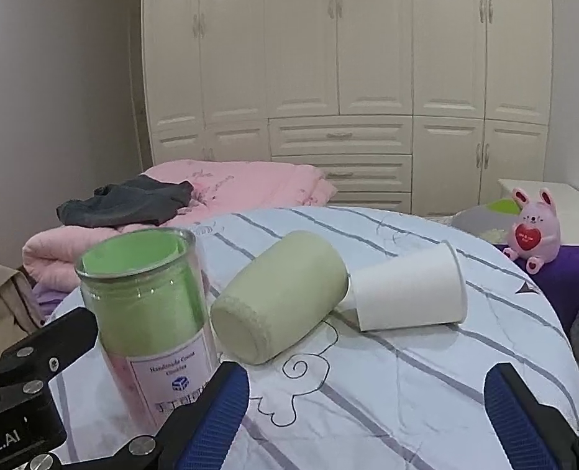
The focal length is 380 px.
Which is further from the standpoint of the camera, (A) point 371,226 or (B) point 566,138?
(B) point 566,138

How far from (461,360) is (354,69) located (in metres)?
1.92

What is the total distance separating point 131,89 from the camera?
11.404 feet

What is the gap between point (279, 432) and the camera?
22.0 cm

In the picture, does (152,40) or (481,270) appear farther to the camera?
(152,40)

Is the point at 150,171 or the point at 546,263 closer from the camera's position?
the point at 546,263

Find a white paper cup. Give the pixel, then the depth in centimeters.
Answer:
[411, 292], 28.1 centimeters

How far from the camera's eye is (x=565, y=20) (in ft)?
4.39

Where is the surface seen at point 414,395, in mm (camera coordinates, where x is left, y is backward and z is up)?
(-82, -233, -108)

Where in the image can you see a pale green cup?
(279, 297)

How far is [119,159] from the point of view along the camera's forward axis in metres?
3.43

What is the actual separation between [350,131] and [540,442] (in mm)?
2072

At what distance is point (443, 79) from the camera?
179.9 cm

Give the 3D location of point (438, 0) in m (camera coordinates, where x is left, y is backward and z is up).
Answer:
(-0.707, -1.642, 1.264)

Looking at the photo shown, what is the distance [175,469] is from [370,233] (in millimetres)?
458

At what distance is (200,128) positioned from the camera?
86.95 inches

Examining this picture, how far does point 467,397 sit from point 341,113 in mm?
1946

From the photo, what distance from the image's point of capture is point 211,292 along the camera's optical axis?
0.40m

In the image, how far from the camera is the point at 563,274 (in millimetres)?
616
